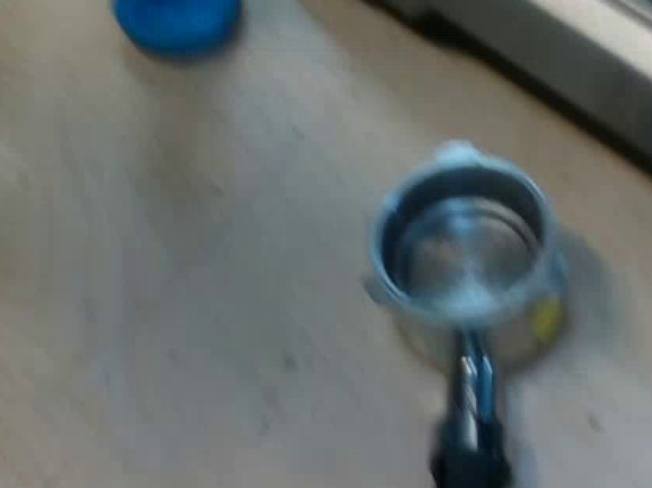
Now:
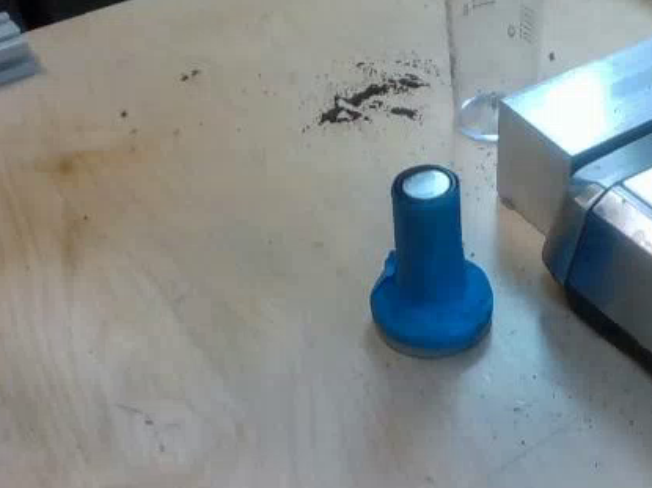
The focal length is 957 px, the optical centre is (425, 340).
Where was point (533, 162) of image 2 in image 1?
out of view
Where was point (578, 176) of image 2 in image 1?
out of view
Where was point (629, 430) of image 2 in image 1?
[394, 95]
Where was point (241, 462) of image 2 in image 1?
[31, 211]
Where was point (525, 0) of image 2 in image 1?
out of view
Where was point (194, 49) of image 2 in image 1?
out of view
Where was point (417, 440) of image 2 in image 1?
[195, 151]
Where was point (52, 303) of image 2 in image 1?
out of view
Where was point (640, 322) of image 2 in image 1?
out of view
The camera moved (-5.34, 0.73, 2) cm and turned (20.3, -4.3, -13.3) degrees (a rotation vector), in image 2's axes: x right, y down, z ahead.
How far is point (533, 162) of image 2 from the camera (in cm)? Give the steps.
Same point in image 1: out of view, so can't triangulate
Estimated depth ≈ 41.8 cm
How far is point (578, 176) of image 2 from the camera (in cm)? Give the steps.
Same point in image 1: out of view, so can't triangulate
Estimated depth ≈ 38.2 cm
